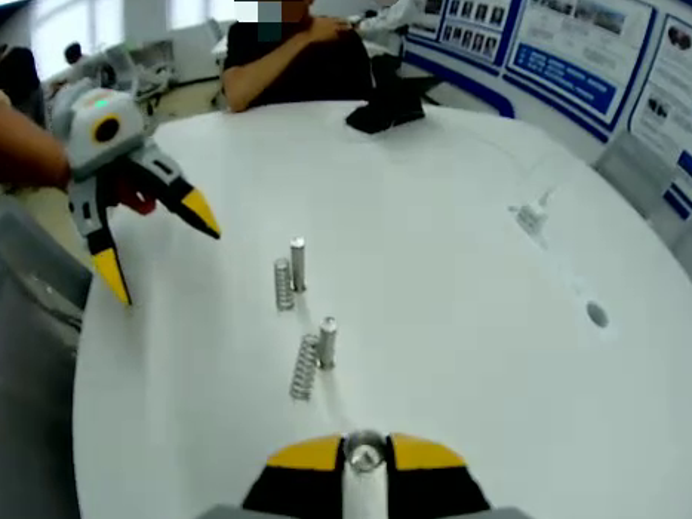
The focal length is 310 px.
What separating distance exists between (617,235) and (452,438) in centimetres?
58.4

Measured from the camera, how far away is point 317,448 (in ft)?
0.271

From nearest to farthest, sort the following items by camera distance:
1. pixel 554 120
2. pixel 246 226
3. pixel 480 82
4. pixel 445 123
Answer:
pixel 246 226
pixel 445 123
pixel 554 120
pixel 480 82

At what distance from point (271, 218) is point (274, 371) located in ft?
0.635

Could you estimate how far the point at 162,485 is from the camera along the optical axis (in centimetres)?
15.4

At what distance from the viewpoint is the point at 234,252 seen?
0.322 m

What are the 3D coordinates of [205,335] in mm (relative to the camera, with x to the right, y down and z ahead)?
(-125, 64, 250)

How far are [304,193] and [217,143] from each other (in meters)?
0.245

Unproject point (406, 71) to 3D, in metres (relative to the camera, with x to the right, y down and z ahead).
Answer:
(0.797, -2.665, 3.773)

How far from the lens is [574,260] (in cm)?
38.0

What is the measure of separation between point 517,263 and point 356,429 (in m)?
0.287

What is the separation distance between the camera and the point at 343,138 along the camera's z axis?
1.800 ft

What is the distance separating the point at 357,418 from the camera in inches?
8.37

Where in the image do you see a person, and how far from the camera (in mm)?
[280, 27], 603 mm

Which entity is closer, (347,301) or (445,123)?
(347,301)

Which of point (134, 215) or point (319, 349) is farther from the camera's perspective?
point (134, 215)

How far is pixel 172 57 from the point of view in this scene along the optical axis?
10.507ft

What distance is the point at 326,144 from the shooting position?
52.2 cm
